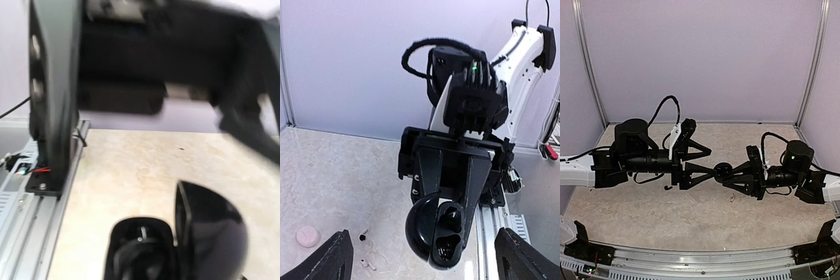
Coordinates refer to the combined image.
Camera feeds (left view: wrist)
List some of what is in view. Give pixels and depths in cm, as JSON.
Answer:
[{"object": "case", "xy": [141, 250], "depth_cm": 6.2}]

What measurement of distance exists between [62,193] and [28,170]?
10.7 cm

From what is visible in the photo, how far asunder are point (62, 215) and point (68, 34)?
1.369ft

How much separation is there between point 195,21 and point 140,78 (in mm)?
39

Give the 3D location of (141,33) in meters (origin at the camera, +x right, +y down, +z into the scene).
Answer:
(0.001, -0.051, 0.137)

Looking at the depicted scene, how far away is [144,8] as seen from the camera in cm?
13.1

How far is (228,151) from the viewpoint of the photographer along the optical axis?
67.5 cm

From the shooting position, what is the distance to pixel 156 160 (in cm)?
62.9

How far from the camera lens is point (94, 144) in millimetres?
678

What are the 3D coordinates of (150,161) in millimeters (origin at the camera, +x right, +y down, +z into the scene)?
(23, 45, 625)

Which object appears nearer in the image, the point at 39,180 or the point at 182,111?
the point at 39,180

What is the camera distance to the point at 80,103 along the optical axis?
14.9 centimetres

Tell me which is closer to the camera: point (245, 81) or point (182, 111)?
point (245, 81)

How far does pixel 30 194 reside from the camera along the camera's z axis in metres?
0.502

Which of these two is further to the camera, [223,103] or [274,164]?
[223,103]

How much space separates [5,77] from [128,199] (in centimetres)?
47.6

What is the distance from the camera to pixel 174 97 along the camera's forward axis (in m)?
0.163

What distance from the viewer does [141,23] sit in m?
0.136
